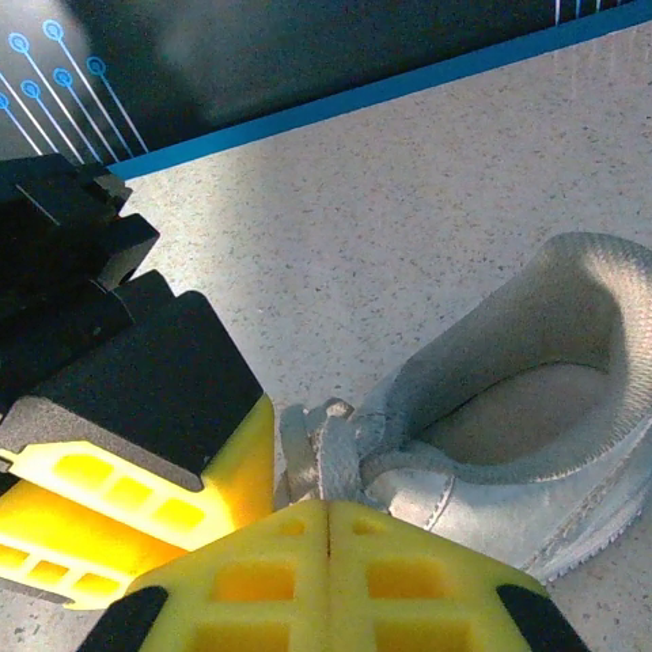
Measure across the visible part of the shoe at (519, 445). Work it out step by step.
True size ≈ 10.2 cm
Endpoints: (447, 332), (591, 556)
Size in pixels = √((591 − 447)² + (556 − 332)²) = 266 px
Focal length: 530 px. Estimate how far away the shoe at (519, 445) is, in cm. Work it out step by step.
Depth = focal length × true size ÷ size in pixels = 530 × 10.2 ÷ 266 = 20.3 cm
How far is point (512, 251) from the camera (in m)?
0.323
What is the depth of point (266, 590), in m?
0.072
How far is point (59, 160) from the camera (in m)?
0.113
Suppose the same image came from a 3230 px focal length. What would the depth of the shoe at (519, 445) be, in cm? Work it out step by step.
Depth = focal length × true size ÷ size in pixels = 3230 × 10.2 ÷ 266 = 123.9 cm
